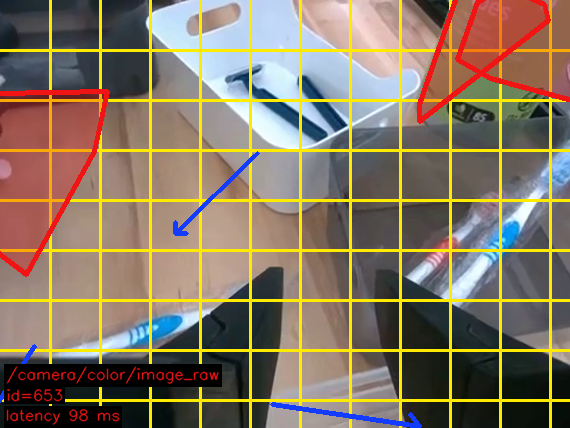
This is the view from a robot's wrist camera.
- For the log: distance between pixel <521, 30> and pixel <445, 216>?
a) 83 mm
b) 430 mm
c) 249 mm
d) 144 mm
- d
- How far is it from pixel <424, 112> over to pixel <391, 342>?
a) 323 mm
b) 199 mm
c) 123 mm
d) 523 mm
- a
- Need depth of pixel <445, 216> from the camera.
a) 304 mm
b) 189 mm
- a
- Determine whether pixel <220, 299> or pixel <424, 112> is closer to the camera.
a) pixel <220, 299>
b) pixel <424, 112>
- a
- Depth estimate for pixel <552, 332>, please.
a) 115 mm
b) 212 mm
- b
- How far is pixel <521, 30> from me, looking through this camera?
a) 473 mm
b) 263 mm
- b
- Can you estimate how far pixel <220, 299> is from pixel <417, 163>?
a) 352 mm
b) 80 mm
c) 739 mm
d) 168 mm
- d
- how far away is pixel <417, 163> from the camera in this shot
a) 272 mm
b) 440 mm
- a
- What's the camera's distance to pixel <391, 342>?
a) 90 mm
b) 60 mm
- a
